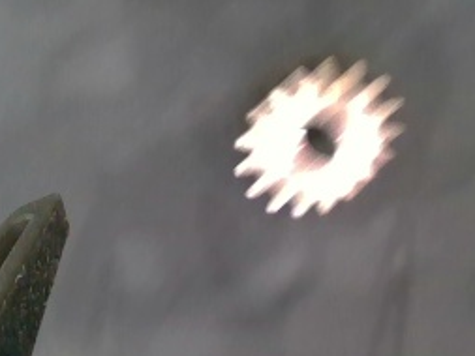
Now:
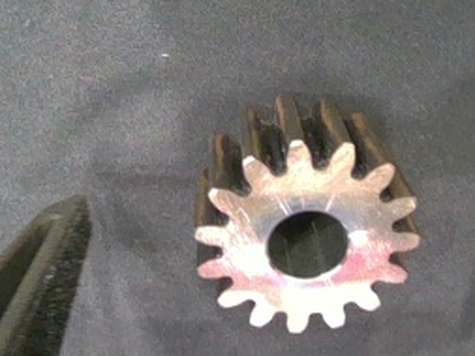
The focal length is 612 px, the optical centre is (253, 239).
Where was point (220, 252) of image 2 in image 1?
[252, 155]
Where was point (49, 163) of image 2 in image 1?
[126, 99]
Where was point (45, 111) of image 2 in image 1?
[128, 60]
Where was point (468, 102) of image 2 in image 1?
[415, 60]
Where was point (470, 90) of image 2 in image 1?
[416, 52]
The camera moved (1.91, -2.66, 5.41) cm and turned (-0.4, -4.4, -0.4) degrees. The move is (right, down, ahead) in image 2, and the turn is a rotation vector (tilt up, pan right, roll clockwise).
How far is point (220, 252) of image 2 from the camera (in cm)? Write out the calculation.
In image 1: (252, 155)
Lens distortion: small
With the camera's turn undone = (252, 155) rotated by (0.4, 4.4, 0.4) degrees = (300, 151)
Parallax in y = 151 - 252 = -101 px
Pixels from centre = 151 - 239 = -88 px
Depth = (focal length * move down - pixels from centre * move ahead) / parallax = (612 * (-2.66) - (-88) * 5.41) / (-101) = (-1627.92 - (-476.08)) / (-101) = -1151.84 / (-101) = 11.4 cm
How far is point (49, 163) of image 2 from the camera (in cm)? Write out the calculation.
In image 1: (126, 99)
Lens distortion: small
With the camera's turn undone = (126, 99) rotated by (0.4, 4.4, 0.4) degrees = (175, 96)
Parallax in x = 175 - 49 = 126 px
Pixels from centre = 175 - 253 = -78 px
Depth = (focal length * move right - pixels from centre * move ahead) / parallax = (612 * 1.91 - (-78) * 5.41) / 126 = (1168.92 - (-421.98)) / 126 = 1590.9 / 126 = 12.6 cm
